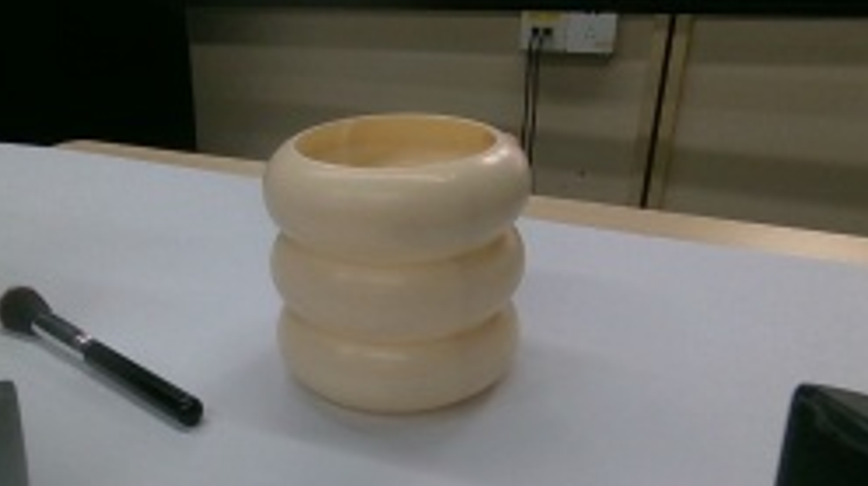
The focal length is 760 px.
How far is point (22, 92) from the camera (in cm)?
129.9
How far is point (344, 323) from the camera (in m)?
0.284
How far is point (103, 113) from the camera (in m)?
1.421
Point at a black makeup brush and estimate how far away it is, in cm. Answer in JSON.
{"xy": [99, 358], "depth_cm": 33.5}
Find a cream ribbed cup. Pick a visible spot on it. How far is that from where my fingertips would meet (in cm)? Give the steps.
Where the fingertips would meet: pixel (388, 398), depth ≈ 11.2 cm
Cream ribbed cup: pixel (397, 260), depth ≈ 26.8 cm
Forward = object depth - fingertip depth = 26.8 - 11.2 = 15.6 cm
Right of the fingertips ≈ 1.6 cm
Down from the fingertips ≈ -4.0 cm
Straight-line distance = √(forward² + right² + down²) = √(15.6² + 1.6² + (-4.0)²) = 16.2 cm
